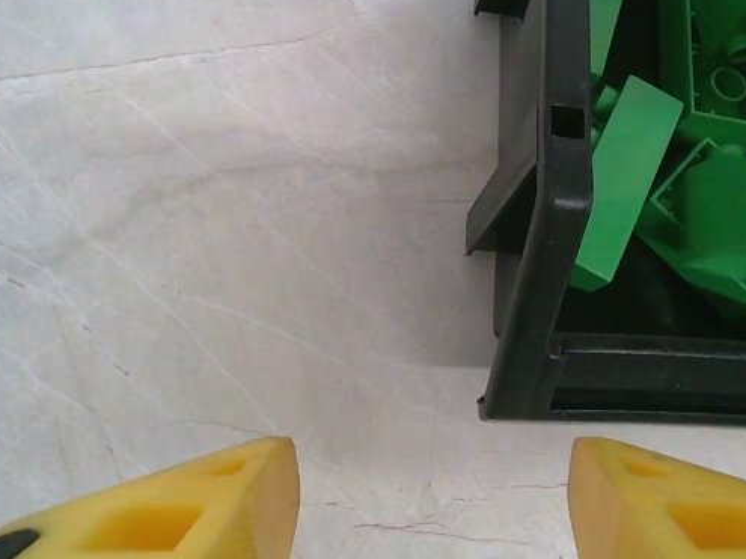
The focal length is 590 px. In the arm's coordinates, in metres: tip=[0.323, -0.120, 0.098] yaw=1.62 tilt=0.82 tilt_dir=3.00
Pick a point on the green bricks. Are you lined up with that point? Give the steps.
Green bricks: at (725, 51)
Going straight down, the gripper lands at: (378, 466)
Offset right in the image ≈ 0.105 m
Offset up in the image ≈ 0.125 m
Image right, in the arm's axes = (cos(yaw), sin(yaw)) = (cos(1.62), sin(1.62)) = (-0.049, 0.999)
Image up, in the arm's axes = (-sin(yaw), cos(yaw)) = (-0.999, -0.049)
Move = offset right × image right + offset up × image up = 0.105 × (-0.049, 0.999) + 0.125 × (-0.999, -0.049) = (-0.130, 0.099) m
Goal = tip + move = (0.323, -0.120) + (-0.130, 0.099) = (0.193, -0.021) m
Length of the move = √((-0.130)² + 0.099²) = 0.163 m
Lined up (within 0.02 m)? 0.163 ≥ 0.02, so no
